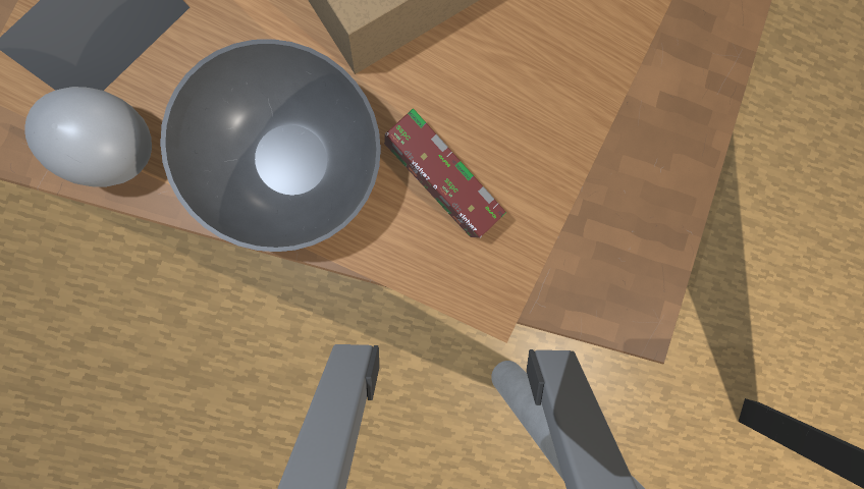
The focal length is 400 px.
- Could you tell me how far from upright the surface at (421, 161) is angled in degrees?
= 89
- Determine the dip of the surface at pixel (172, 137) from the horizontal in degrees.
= 80
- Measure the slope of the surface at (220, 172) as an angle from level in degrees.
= 50
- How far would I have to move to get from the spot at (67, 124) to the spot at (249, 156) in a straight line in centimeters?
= 11
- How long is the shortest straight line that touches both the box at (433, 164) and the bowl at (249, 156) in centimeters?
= 1
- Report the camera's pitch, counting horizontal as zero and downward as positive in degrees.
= 82
